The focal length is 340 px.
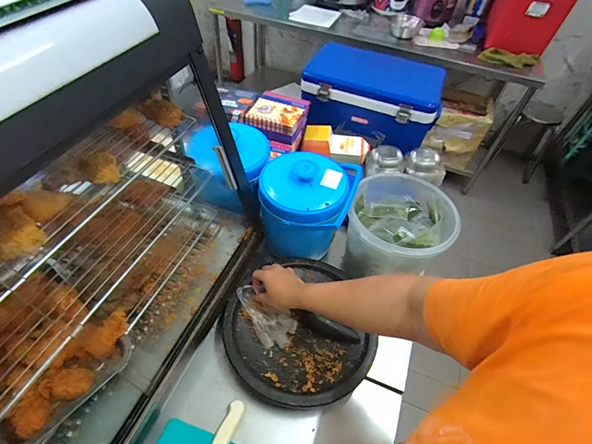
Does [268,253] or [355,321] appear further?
[268,253]

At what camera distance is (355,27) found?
6.793 ft

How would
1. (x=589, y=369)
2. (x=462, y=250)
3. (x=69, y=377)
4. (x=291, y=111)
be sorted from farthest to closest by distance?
1. (x=462, y=250)
2. (x=291, y=111)
3. (x=69, y=377)
4. (x=589, y=369)

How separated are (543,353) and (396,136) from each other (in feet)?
3.606

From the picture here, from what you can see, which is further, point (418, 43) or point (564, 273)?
point (418, 43)

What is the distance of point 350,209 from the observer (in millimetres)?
777

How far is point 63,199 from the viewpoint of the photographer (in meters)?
0.486

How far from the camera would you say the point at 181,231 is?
0.841m

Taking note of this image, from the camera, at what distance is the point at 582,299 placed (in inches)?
9.92

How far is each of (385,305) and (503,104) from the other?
94.12 inches

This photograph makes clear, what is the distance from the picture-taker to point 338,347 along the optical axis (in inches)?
29.86

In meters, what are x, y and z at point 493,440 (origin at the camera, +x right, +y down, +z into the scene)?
(0.146, 0.163, 0.251)

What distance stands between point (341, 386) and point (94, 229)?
619 mm

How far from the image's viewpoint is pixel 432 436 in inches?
12.17

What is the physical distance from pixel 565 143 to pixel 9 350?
2.850m

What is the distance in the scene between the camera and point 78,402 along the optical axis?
53.9 centimetres

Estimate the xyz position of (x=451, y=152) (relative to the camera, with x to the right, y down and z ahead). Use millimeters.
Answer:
(974, -434, 2145)

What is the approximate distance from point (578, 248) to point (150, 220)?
7.431ft

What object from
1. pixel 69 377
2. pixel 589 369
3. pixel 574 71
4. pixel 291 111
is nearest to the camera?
pixel 589 369

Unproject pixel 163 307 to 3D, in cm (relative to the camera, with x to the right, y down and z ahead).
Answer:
(-28.1, 18.1, 70.0)

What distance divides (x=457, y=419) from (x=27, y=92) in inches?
20.96

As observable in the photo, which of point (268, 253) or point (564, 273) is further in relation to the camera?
point (268, 253)

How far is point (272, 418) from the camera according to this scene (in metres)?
0.694
